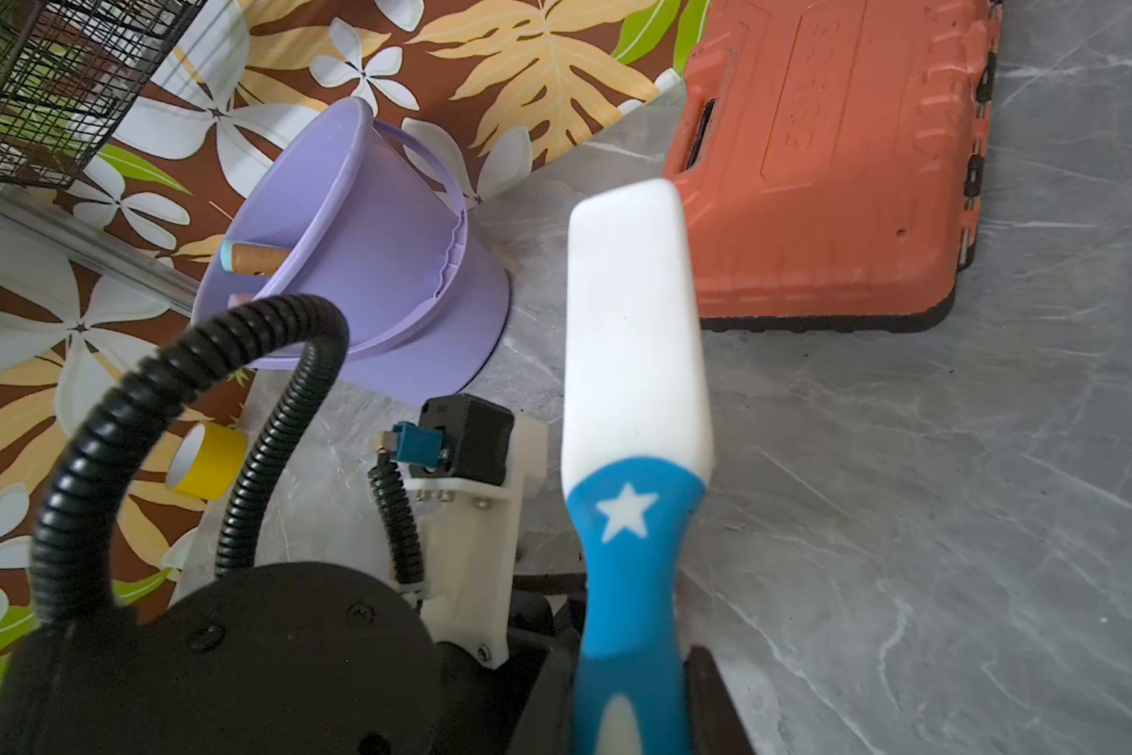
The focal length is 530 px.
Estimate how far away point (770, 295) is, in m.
0.284
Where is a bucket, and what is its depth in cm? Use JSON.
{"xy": [387, 255], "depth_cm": 37.8}
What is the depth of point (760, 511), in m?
0.286
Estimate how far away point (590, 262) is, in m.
0.140
